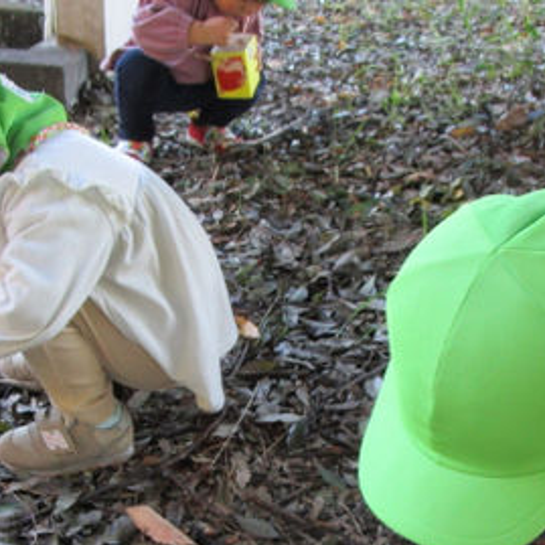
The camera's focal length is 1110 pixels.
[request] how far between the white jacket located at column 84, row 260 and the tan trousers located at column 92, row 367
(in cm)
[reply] Just about 16.3 cm.
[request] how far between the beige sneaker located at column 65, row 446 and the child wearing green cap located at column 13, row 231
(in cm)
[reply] Just about 26.8 cm.
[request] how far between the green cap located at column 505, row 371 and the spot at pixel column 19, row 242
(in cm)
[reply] Just about 52.4 cm.
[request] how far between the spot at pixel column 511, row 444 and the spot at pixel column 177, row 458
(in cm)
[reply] Just about 57.3 cm.
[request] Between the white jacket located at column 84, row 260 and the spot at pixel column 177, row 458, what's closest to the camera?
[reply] The white jacket located at column 84, row 260 is in front.
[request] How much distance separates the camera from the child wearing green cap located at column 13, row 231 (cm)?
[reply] The depth is 108.1 cm.
